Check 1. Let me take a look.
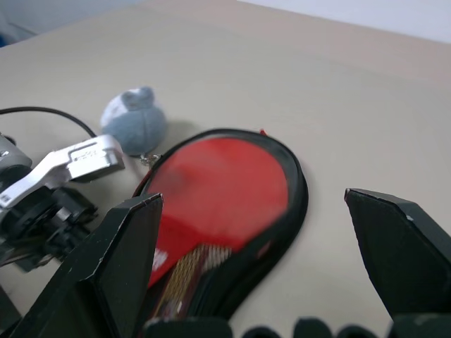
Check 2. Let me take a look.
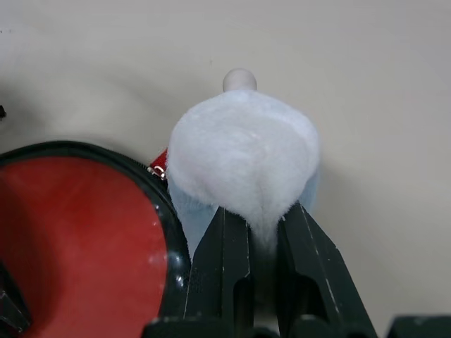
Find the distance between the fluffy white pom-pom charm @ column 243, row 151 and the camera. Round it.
0.07 metres
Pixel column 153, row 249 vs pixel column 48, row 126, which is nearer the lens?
pixel column 153, row 249
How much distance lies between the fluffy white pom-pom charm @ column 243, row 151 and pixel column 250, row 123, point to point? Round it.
0.01 metres
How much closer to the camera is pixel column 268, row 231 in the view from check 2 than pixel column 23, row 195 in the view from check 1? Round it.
0.15 metres
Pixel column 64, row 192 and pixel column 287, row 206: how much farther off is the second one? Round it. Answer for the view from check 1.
0.05 metres
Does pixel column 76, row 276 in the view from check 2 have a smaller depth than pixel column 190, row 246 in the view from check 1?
yes
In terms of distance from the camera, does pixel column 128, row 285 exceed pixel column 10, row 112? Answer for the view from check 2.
no
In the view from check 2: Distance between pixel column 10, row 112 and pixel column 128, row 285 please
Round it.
0.16 metres
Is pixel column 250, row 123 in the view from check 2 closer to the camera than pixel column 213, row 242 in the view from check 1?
yes
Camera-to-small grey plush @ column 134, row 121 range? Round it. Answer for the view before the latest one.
0.33 metres
